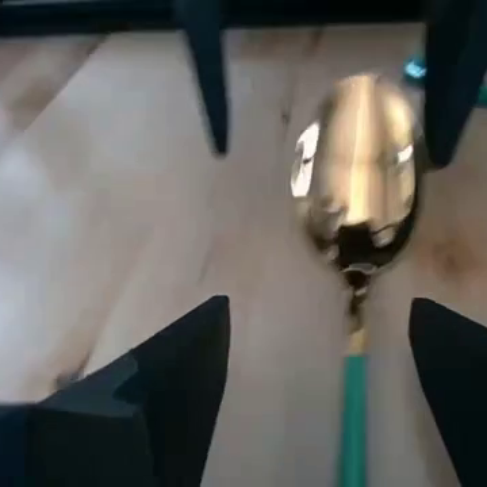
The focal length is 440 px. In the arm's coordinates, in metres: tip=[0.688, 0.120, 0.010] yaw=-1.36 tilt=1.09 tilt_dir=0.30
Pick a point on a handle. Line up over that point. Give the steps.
Handle: at (355, 420)
Where the gripper would land: (328, 340)
Offset right in the picture ~ 0.005 m
Offset up in the picture ~ -0.021 m
Picture right, in the arm's axes = (cos(yaw), sin(yaw)) = (cos(-1.36), sin(-1.36)) = (0.209, -0.978)
Picture up, in the arm's axes = (-sin(yaw), cos(yaw)) = (0.978, 0.209)
Move = offset right * picture right + offset up * picture up = 0.005 * (0.209, -0.978) + (-0.021) * (0.978, 0.209) = (-0.019, -0.009) m
Target = tip + move = (0.688, 0.120) + (-0.019, -0.009) = (0.669, 0.111) m
Length of the move = sqrt((-0.019)**2 + (-0.009)**2) = 0.021 m
Already lined up (within 0.02 m)? 0.021 >= 0.02, so no
